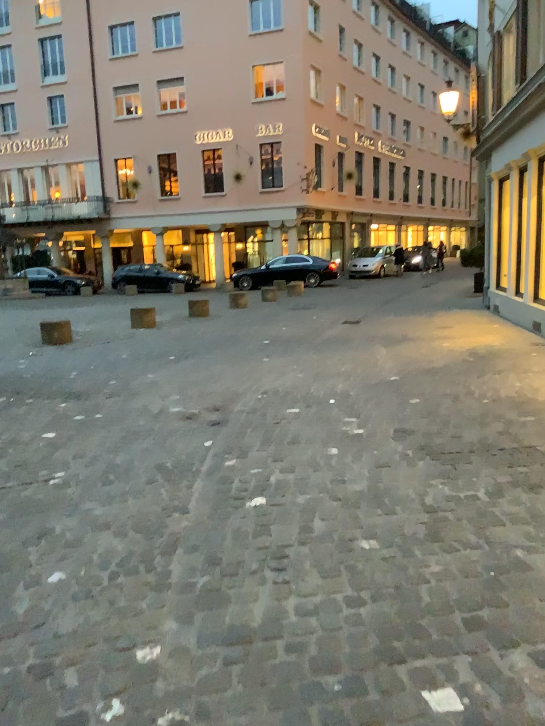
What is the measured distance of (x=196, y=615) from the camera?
224 cm

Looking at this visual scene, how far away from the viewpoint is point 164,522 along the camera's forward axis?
3.07 metres

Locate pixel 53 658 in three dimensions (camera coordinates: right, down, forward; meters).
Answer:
(-0.74, 1.03, 2.04)

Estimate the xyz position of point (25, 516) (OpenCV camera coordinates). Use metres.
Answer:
(-1.32, 0.87, 3.23)

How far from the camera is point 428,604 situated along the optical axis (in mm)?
2229

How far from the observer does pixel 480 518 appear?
2.91 metres

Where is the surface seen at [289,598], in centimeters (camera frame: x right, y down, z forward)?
(7, 94, 231)

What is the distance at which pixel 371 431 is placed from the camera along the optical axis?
174 inches

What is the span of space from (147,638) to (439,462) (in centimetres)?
219

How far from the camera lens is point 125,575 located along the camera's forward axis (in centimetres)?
255

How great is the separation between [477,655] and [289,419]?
9.78ft

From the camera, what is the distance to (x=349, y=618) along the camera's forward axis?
2.17 metres

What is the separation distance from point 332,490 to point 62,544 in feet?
4.69

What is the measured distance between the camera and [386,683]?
1830 mm

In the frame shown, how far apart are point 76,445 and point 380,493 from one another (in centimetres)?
233

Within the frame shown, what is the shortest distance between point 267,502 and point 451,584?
3.80 feet

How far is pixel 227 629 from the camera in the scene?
2.14 metres
